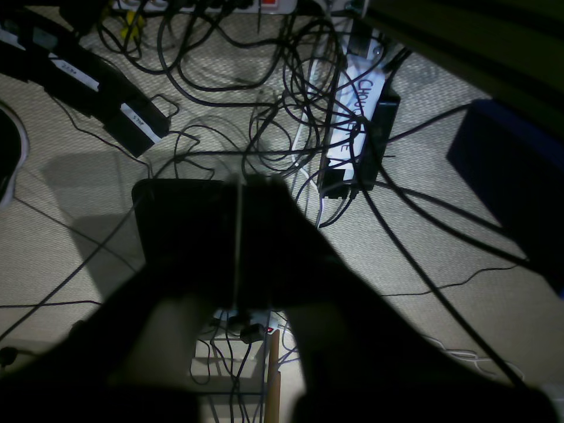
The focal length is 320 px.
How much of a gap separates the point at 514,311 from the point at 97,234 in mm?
1149

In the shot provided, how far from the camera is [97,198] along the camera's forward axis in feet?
2.15

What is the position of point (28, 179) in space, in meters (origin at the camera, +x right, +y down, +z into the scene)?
(-0.532, -0.067, 0.623)

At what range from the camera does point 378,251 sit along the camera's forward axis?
83.5 cm

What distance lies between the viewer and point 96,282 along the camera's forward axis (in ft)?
2.59

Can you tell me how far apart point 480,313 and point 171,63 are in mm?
1036

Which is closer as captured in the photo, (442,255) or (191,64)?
(191,64)

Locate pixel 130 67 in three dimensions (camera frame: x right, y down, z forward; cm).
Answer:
(-27.1, -25.7, 55.0)

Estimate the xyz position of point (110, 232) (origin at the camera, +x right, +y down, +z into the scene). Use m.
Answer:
(-0.395, 0.048, 0.703)

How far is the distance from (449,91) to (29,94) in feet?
2.48

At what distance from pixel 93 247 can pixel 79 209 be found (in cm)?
10.4

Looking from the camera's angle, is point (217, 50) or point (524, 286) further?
point (524, 286)

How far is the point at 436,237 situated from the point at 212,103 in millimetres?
603

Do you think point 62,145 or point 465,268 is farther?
point 465,268

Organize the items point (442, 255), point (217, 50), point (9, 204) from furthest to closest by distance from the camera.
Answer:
point (442, 255) > point (9, 204) > point (217, 50)

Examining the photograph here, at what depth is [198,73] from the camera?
560 mm

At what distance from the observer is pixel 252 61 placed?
1.805ft

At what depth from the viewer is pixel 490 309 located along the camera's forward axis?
962 millimetres

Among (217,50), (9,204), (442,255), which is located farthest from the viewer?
(442,255)

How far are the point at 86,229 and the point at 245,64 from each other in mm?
509

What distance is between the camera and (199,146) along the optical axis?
2.080 ft

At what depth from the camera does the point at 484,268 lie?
2.826 feet

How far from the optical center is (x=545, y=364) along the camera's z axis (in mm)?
1113
